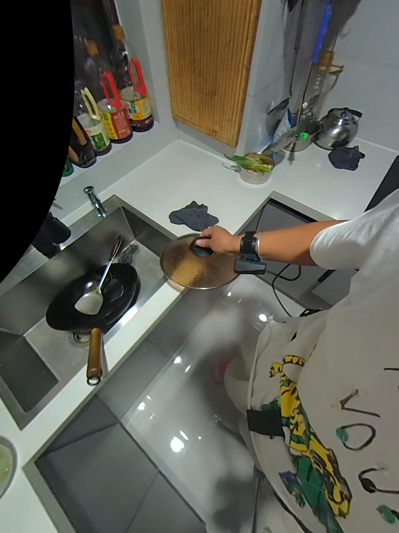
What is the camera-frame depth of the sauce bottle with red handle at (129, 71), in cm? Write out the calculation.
Edges: (113, 25), (144, 131)
Actual size parallel to the image plane ≈ 40.5 cm
Apparent size = √((144 − 113)² + (131 − 25)²) = 110 px
Focal length ≈ 210 px
Depth = focal length × actual size ÷ apparent size = 210 × 40.5 ÷ 110 = 77.3 cm
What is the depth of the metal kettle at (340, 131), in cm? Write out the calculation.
Edges: (345, 107), (331, 150)
Actual size parallel to the image plane ≈ 21.0 cm
Apparent size = √((345 − 331)² + (150 − 107)²) = 45 px
Depth = focal length × actual size ÷ apparent size = 210 × 21.0 ÷ 45 = 98.0 cm
